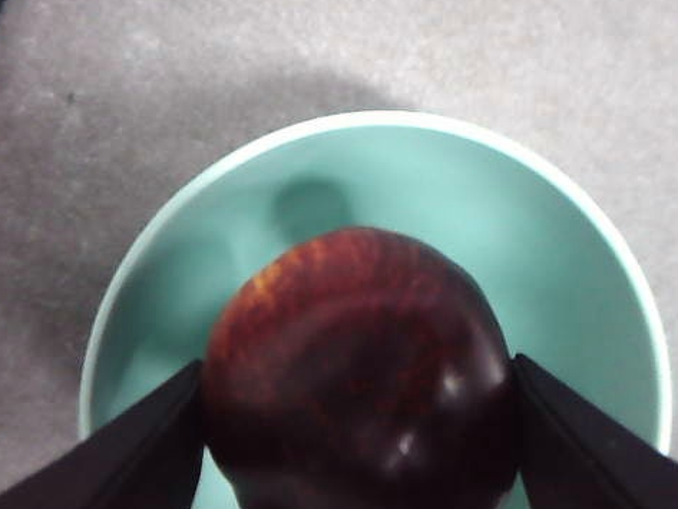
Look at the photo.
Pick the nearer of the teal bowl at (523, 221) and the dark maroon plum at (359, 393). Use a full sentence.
From the camera's viewpoint, the closer of the teal bowl at (523, 221) and the dark maroon plum at (359, 393) is the dark maroon plum.
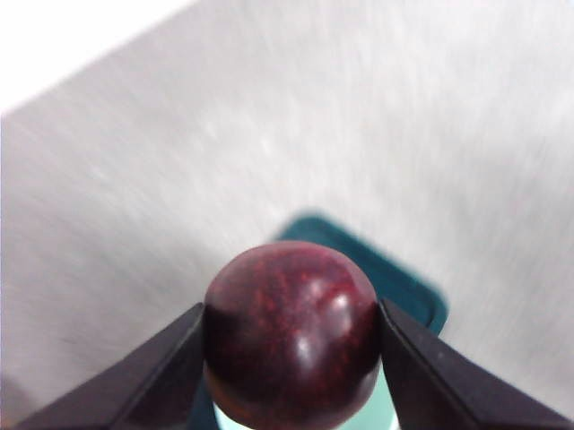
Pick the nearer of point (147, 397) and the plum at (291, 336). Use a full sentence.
From the camera's viewpoint, the closer of point (147, 397) and the plum at (291, 336) is point (147, 397).
